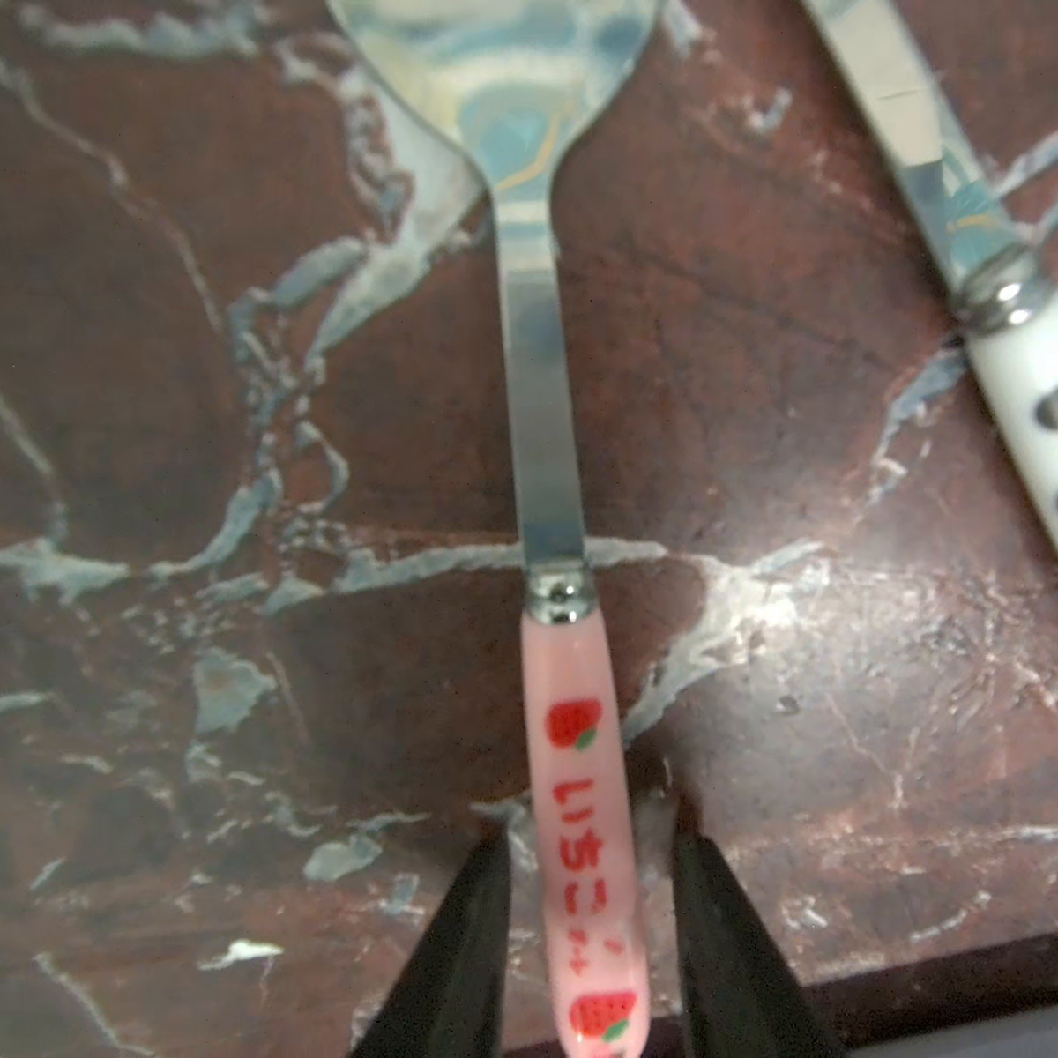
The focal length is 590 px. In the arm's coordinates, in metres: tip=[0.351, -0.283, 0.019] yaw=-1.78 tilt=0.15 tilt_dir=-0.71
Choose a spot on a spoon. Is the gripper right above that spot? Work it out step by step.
Spoon: pixel (507, 71)
Where the gripper would land: (591, 861)
Error right in the image ≈ -0.008 m
Error up in the image ≈ 0.101 m
Image right, in the arm's axes = (cos(yaw), sin(yaw)) = (cos(-1.78), sin(-1.78)) = (-0.208, -0.978)
Image up, in the arm's axes = (-sin(yaw), cos(yaw)) = (0.978, -0.208)
Move = error right × image right + error up × image up = -0.008 × (-0.208, -0.978) + 0.101 × (0.978, -0.208) = (0.100, -0.013) m
Goal = tip + move = (0.351, -0.283) + (0.100, -0.013) = (0.451, -0.296) m
Length of the move = √(0.100² + (-0.013)²) = 0.101 m
Lined up (within 0.02 m)? 0.101 ≥ 0.02, so no
